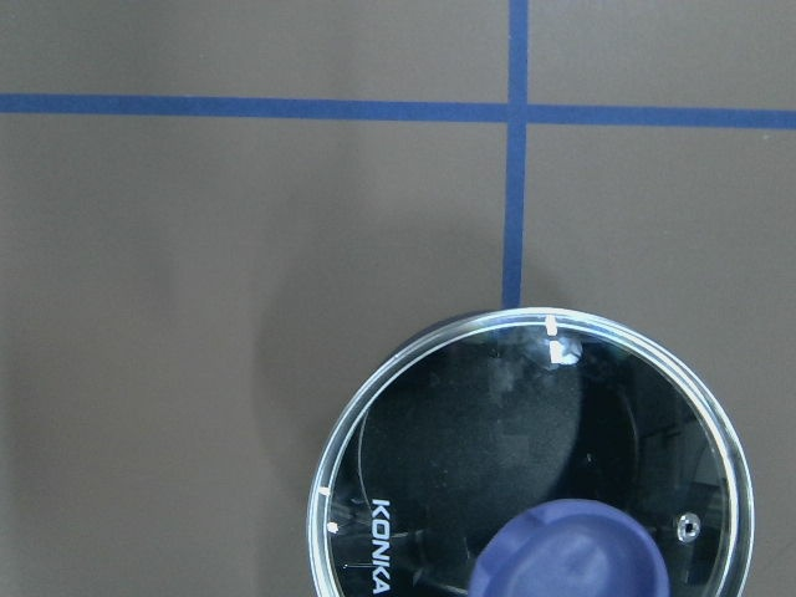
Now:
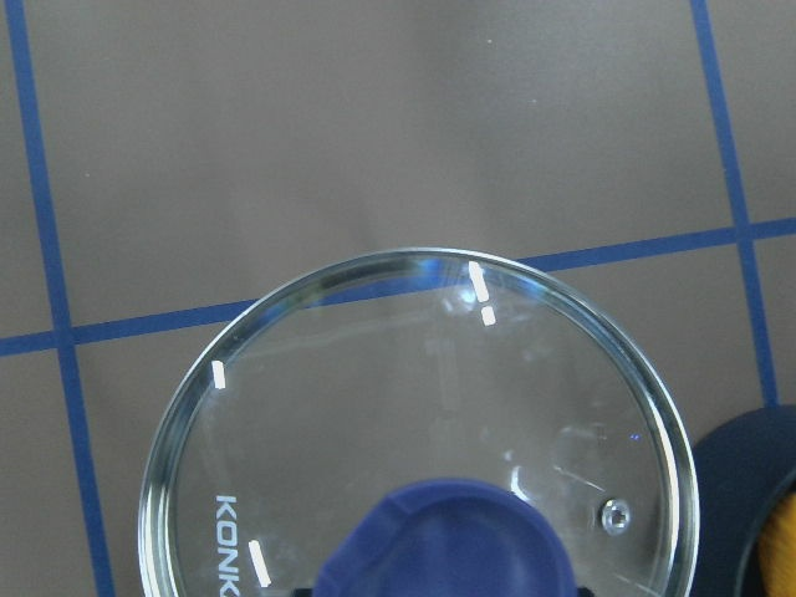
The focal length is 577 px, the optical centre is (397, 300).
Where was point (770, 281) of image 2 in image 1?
[537, 173]
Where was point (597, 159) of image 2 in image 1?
out of view
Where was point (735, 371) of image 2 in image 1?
[477, 267]
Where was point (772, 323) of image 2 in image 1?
[531, 222]
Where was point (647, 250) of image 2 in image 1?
[400, 112]
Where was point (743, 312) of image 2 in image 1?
[498, 203]
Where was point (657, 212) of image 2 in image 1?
[419, 70]
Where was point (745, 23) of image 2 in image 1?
out of view
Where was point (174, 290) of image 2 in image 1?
out of view
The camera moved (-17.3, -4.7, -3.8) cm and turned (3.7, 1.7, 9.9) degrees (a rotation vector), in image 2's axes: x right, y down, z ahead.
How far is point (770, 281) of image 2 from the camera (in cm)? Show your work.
Match in image 1: (537, 173)
Lens distortion: small
Corrected for the turn = (537, 173) rotated by (-3.7, -1.7, -9.9) degrees = (497, 192)
Shift in x = 497 − 770 = -273 px
Pixels from centre = 497 − 397 = 100 px
Depth = (focal length × move right − pixels from centre × move ahead) ÷ shift = (577 × (-17.3) − 100 × (-3.8)) ÷ (-273) = (-9982.1 − (-380)) ÷ (-273) = -9602.1 ÷ (-273) = 35.2 cm
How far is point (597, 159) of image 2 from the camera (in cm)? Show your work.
Match in image 1: out of view, so can't triangulate
Depth ≈ 34.6 cm
